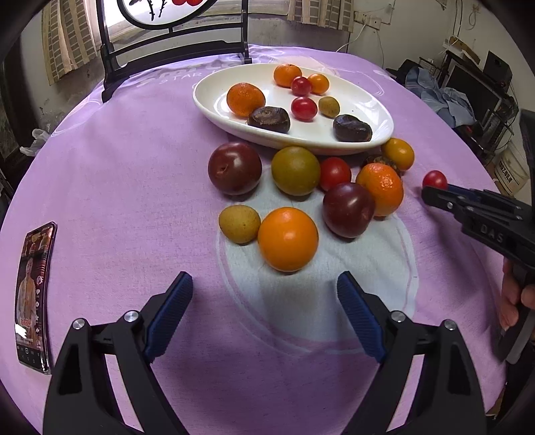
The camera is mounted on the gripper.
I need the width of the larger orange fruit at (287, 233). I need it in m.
0.035 meters
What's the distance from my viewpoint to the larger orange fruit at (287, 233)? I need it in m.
0.111 meters
